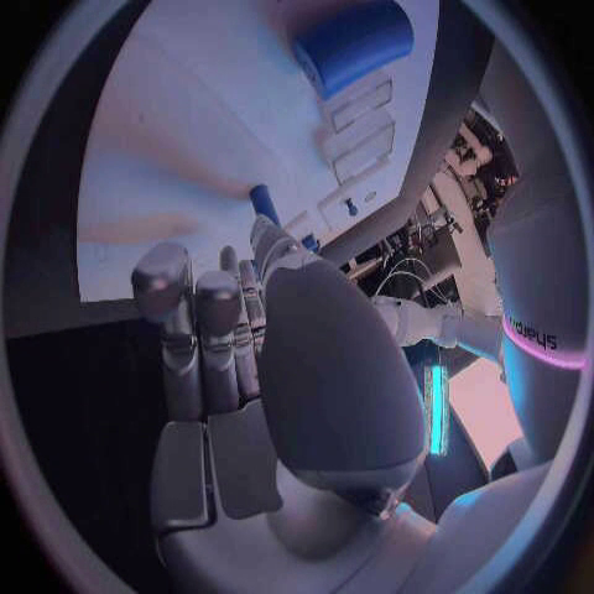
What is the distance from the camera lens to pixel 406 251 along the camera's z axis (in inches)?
31.27

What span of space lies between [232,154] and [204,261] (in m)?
0.126

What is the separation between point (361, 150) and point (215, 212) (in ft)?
0.463

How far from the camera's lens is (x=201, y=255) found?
0.584 feet

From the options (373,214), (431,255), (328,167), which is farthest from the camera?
(431,255)

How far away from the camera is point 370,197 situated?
0.236 metres

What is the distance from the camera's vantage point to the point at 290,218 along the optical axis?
20.5cm

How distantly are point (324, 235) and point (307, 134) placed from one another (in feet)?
0.670

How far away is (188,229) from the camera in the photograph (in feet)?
0.429

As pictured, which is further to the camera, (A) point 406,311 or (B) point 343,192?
(A) point 406,311

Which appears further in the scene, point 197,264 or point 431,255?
point 431,255

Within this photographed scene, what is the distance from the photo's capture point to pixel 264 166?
11.9cm

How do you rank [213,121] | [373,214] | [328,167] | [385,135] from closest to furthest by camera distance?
[213,121] < [385,135] < [328,167] < [373,214]

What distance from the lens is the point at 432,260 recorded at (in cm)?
120.7

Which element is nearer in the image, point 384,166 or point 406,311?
point 384,166

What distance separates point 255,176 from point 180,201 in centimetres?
6.3

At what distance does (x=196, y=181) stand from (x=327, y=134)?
0.357 ft

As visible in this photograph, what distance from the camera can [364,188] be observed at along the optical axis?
0.206 m

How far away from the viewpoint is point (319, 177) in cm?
16.0

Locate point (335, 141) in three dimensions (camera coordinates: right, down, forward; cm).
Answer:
(3.6, -10.2, 11.1)

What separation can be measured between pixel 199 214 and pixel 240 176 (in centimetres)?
4.5

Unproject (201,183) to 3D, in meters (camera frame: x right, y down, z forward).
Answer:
(-0.067, -0.067, 0.102)

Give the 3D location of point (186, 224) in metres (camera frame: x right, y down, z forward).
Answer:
(-0.093, -0.051, 0.124)
